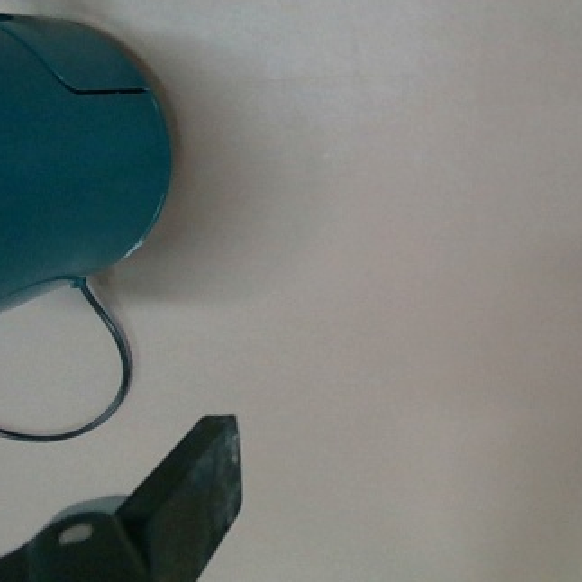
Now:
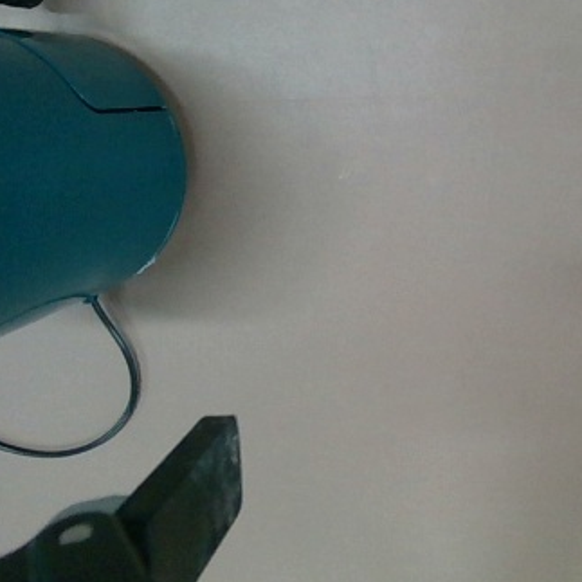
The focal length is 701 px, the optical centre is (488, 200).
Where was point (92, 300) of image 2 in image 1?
[81, 283]
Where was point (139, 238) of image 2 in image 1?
[124, 221]
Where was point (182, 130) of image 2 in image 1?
[166, 113]
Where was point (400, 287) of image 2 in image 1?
[388, 266]
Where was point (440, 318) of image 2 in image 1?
[429, 296]
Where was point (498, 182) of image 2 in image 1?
[483, 159]
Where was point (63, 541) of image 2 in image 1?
on the gripper
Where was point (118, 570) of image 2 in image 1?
on the gripper
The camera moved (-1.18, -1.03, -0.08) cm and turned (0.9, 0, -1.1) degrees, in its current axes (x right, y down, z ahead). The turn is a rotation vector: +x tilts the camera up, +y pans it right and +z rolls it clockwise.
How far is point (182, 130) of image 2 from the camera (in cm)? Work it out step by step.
Match in image 1: (166, 113)
Lens distortion: small
Without the rotation = (166, 113) rotated by (-0.9, 0, 1.1) degrees = (168, 118)
Disparity in x = 168 - 182 = -14 px
Pixels from centre = 168 - 488 = -320 px
Depth = (focal length * move right - pixels from centre * move ahead) / disparity = (701 * (-1.18) - (-320) * (-0.08)) / (-14) = (-827.18 - 25.6) / (-14) = -852.78 / (-14) = 60.9 cm
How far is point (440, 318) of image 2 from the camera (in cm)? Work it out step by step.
Match in image 1: (429, 296)
Lens distortion: small
Without the rotation = (429, 296) rotated by (-0.9, 0, 1.1) degrees = (427, 306)
Disparity in x = 427 - 440 = -13 px
Pixels from centre = 427 - 488 = -61 px
Depth = (focal length * move right - pixels from centre * move ahead) / disparity = (701 * (-1.18) - (-61) * (-0.08)) / (-13) = (-827.18 - 4.88) / (-13) = -832.06 / (-13) = 64.0 cm
